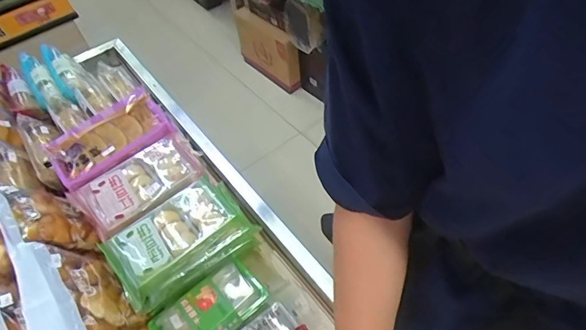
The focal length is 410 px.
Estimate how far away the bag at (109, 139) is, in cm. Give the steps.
Edges: (55, 172), (160, 108)
Real size ≈ 19.9 cm
Size in pixels = √((160 - 55)² + (172 - 108)²) = 123 px
Distance = focal length × real size / size in pixels = 410 × 19.9 / 123 = 66.3 cm
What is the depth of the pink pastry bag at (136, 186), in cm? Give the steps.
Edges: (86, 214), (192, 147)
Real size ≈ 19.2 cm
Size in pixels = √((192 - 86)² + (214 - 147)²) = 125 px
Distance = focal length × real size / size in pixels = 410 × 19.2 / 125 = 63.0 cm
